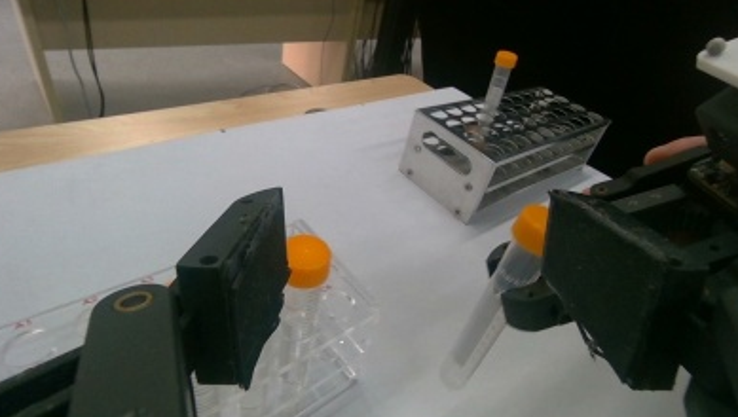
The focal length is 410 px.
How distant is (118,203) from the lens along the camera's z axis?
33.2 centimetres

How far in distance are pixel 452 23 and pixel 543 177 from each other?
1.103 m

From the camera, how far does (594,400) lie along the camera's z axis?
27.6 cm

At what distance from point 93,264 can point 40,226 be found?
0.057 meters

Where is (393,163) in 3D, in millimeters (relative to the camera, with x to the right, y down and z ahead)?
(28, -50, 460)

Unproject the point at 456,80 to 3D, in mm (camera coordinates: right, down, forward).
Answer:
(307, -450, 1445)

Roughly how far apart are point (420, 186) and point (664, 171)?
0.256 metres

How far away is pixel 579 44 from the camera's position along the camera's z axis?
1050 mm

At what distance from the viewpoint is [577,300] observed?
88mm

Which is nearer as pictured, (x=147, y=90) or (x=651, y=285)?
(x=651, y=285)

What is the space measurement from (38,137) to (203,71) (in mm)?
1914

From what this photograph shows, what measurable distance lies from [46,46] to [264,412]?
1.495m

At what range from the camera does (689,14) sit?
848 mm

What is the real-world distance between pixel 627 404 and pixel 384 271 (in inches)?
7.61

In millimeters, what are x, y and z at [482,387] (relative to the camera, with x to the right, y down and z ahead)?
(75, 118, 268)

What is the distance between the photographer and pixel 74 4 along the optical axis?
1.188 metres

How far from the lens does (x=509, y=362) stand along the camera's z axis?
287 mm

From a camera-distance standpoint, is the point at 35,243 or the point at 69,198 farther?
the point at 69,198

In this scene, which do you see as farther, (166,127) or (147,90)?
(147,90)

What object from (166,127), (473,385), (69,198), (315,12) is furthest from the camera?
(315,12)

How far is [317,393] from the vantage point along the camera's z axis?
0.243 metres

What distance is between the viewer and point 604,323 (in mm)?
80

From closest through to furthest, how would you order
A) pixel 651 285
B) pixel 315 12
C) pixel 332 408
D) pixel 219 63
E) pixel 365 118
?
pixel 651 285, pixel 332 408, pixel 365 118, pixel 315 12, pixel 219 63
